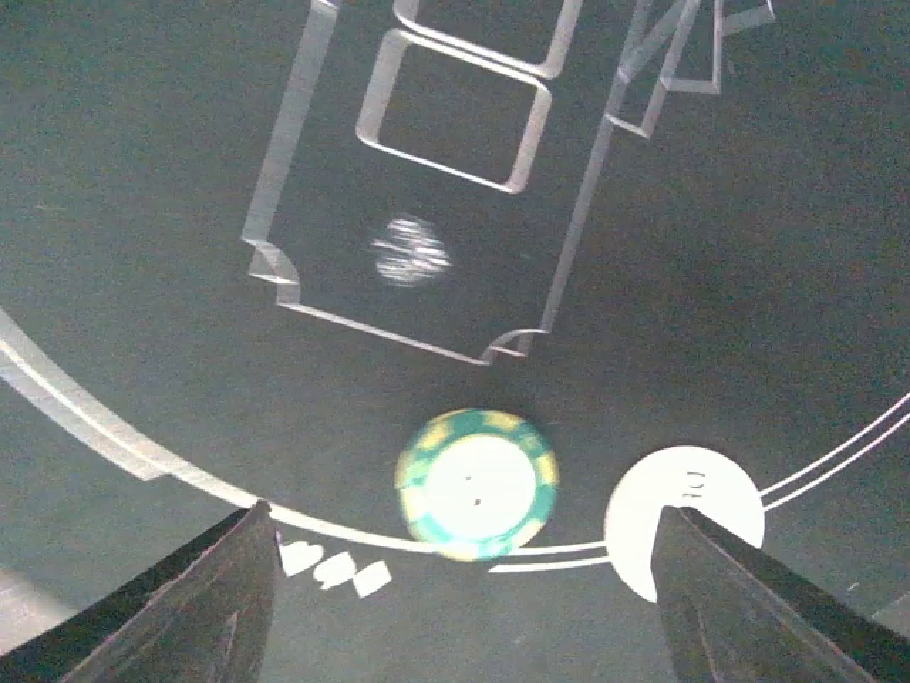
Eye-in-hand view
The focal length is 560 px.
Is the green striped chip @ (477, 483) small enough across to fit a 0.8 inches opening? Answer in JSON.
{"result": false}
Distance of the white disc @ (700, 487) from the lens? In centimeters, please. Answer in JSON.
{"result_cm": 16.3}
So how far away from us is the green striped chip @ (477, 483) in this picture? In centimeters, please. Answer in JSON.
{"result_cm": 14.6}
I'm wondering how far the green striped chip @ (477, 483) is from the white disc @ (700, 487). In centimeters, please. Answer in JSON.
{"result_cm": 6.9}
